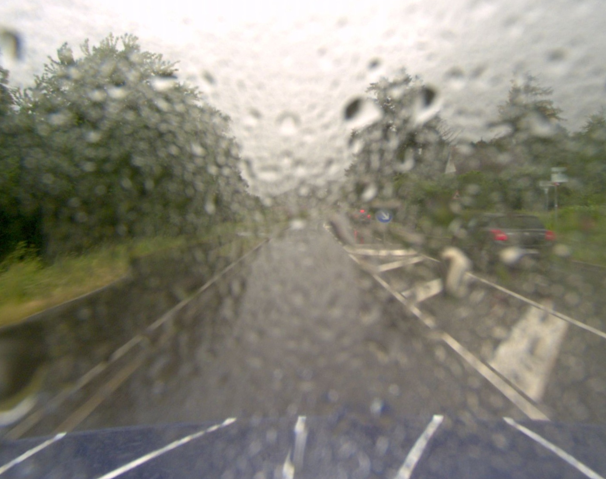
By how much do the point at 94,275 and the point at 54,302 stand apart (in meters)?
3.11

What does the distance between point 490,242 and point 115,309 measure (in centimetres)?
819

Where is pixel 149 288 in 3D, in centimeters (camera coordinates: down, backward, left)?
(101, -851, 320)

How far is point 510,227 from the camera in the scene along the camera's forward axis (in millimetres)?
9321

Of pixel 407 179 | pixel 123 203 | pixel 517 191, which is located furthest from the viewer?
pixel 407 179

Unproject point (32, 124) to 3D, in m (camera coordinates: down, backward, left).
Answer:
(-5.31, -18.15, 12.40)

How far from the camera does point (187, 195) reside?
28805mm

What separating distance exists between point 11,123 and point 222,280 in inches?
508

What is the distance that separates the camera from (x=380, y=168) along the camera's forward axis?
5530cm

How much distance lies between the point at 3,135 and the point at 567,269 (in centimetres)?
1951

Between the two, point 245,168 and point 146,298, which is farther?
point 245,168

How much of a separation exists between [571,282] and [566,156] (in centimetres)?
6829

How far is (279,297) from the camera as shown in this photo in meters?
7.31

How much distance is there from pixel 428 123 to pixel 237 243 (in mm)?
43663

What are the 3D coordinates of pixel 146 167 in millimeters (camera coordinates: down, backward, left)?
(-4240, -23248, 9116)

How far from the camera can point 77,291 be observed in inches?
322

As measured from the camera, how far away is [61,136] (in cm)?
1922

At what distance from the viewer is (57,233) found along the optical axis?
23.6m

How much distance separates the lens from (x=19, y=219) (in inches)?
779

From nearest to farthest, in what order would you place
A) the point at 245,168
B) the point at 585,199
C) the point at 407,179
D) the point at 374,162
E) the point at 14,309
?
the point at 14,309
the point at 585,199
the point at 407,179
the point at 374,162
the point at 245,168

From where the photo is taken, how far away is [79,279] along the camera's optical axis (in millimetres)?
9385

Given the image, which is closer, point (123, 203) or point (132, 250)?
point (132, 250)

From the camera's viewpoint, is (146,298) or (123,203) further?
(123,203)
